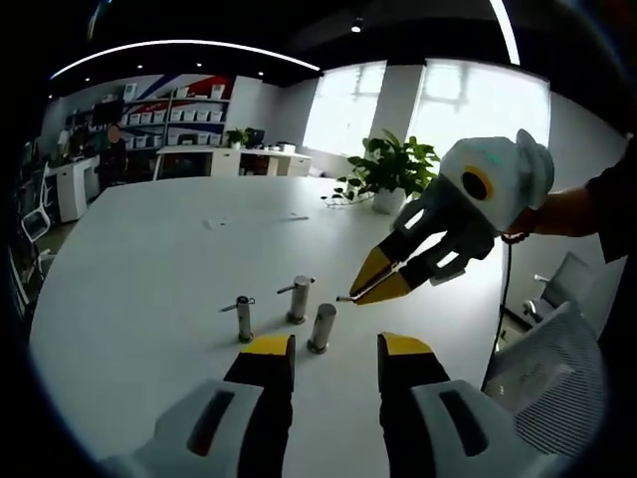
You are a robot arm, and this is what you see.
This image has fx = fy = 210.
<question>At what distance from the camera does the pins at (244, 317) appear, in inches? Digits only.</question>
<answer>7.6</answer>
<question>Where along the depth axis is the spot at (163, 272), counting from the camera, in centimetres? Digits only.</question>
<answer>26.1</answer>
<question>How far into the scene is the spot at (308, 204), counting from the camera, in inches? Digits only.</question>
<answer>29.5</answer>
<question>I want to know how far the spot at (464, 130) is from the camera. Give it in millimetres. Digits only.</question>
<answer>1924</answer>
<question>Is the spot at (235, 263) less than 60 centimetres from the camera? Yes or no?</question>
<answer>yes</answer>
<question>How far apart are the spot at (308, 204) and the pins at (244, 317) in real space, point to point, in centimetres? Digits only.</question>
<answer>59.5</answer>
